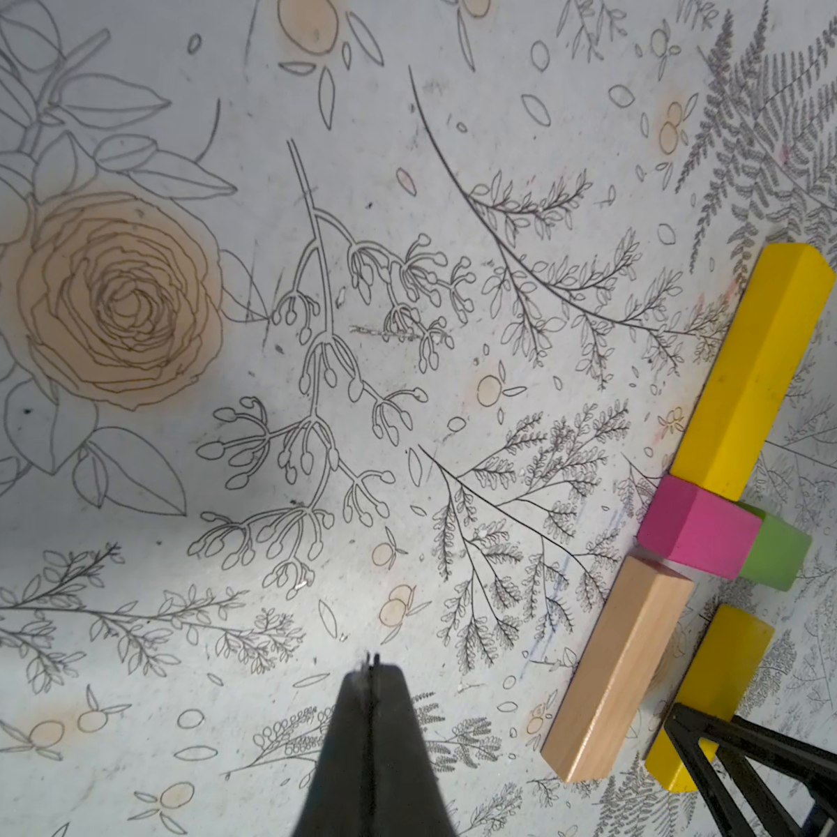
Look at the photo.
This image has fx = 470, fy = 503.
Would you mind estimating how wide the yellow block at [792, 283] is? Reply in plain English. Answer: The width across the yellow block at [792, 283] works out to 32 mm.
